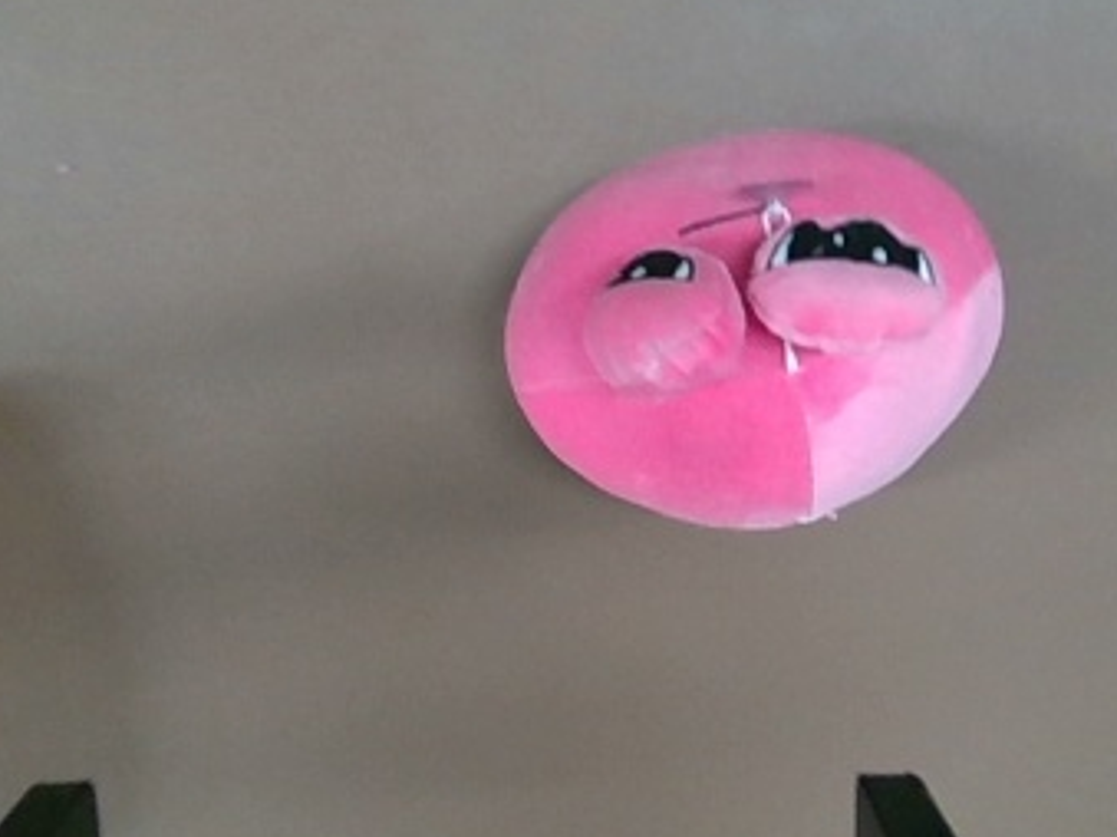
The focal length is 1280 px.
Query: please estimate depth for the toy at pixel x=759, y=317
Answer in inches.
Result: The depth is 16.0 inches.
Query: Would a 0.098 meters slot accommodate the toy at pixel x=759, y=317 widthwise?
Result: no
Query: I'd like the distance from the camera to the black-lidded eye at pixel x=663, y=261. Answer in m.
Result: The camera is 0.403 meters from the black-lidded eye at pixel x=663, y=261.
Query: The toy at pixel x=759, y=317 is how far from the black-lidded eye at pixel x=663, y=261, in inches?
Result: About 1.4 inches.
